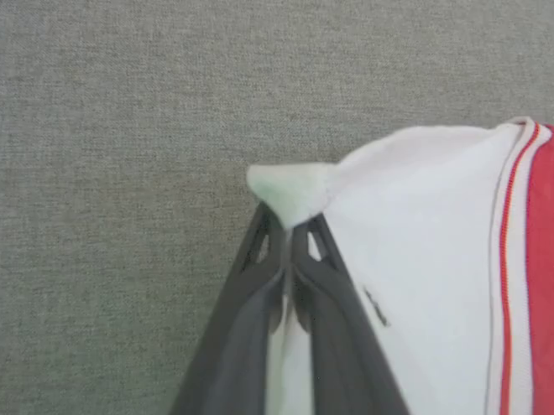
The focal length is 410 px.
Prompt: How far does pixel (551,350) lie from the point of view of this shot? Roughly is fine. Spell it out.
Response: One hundred sixty-two millimetres

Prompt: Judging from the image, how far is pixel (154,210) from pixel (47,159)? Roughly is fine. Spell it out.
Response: Forty-two millimetres

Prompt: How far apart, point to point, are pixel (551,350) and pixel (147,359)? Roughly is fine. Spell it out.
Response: One hundred fifty-three millimetres

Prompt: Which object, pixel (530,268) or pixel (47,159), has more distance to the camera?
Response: Pixel (530,268)

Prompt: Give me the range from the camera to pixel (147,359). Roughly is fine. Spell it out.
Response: One hundred forty millimetres

